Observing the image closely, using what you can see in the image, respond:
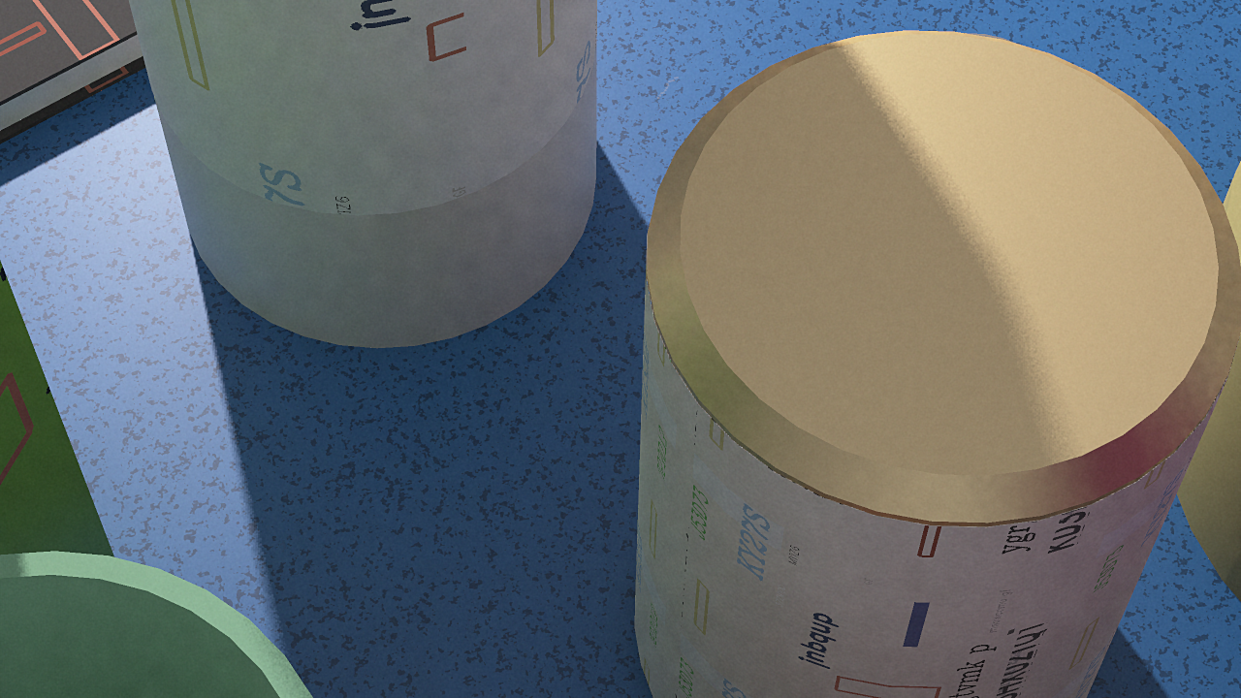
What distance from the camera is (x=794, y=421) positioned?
0.27 meters

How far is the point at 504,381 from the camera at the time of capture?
40.1 centimetres

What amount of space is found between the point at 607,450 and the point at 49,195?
115 millimetres

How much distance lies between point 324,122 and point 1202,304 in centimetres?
13.9

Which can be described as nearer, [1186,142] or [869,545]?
[869,545]

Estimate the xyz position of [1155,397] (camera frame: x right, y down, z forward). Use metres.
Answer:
(0.063, 0.006, 0.271)

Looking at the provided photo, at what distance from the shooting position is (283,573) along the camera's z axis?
0.38 meters

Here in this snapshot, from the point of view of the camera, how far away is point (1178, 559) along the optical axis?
38.3 centimetres

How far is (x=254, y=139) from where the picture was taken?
0.36 meters

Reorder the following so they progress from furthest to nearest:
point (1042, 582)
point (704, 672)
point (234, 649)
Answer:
point (704, 672), point (1042, 582), point (234, 649)

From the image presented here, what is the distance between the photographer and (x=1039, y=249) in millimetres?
282

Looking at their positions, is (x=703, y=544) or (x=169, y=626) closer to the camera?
(x=169, y=626)

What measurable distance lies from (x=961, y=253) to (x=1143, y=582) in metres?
0.12

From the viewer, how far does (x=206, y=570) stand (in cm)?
38.1

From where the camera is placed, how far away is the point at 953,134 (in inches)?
11.49

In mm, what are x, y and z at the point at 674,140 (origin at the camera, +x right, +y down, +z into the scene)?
(10, -39, 429)
